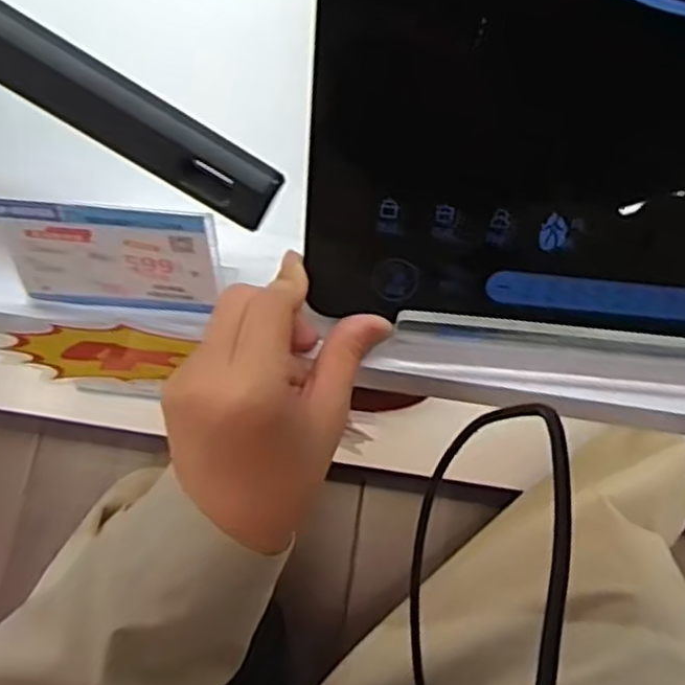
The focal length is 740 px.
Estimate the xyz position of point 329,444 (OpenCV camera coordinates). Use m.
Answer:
(-0.006, 0.045, 0.330)

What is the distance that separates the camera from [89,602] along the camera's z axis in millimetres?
335

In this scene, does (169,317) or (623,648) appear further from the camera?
(623,648)

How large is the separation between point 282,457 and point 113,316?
0.113 m

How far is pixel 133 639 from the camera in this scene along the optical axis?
1.064 ft

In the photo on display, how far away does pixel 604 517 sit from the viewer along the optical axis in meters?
0.557

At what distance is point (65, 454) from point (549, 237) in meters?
0.717

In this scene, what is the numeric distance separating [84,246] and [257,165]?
9.3 cm

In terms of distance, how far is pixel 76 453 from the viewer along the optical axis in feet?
2.895

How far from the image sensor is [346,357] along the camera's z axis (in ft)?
1.116

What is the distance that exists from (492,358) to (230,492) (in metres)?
0.145

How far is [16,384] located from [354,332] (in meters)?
0.685

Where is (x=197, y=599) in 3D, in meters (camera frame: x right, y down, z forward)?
(-0.064, 0.113, 0.330)

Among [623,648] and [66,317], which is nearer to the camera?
[66,317]

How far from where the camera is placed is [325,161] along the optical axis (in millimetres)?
643

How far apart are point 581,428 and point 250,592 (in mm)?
439

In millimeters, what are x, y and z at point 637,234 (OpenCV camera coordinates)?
(251, -92, 632)

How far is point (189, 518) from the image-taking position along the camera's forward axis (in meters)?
0.323

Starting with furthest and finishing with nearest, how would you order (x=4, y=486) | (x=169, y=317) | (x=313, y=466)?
(x=4, y=486) > (x=169, y=317) > (x=313, y=466)

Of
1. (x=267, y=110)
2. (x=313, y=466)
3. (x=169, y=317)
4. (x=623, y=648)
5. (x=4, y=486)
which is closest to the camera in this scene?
(x=313, y=466)

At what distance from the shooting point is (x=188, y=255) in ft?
1.079

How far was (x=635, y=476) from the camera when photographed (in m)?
0.640

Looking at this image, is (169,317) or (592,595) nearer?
(169,317)
